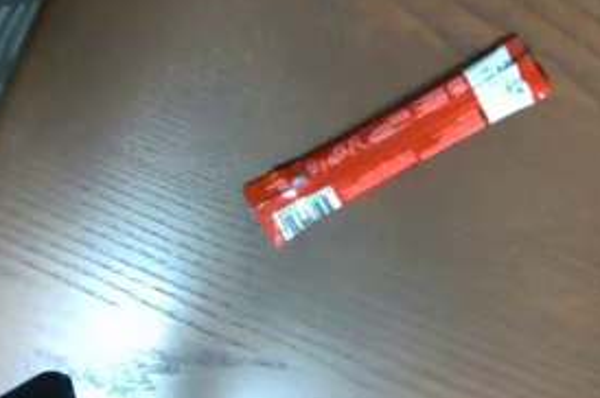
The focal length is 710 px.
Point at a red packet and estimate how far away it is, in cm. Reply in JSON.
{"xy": [500, 84], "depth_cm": 35.3}
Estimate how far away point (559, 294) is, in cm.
38.6
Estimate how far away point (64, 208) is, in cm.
34.9
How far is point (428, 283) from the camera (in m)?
0.377
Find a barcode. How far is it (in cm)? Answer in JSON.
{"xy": [318, 204], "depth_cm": 35.6}
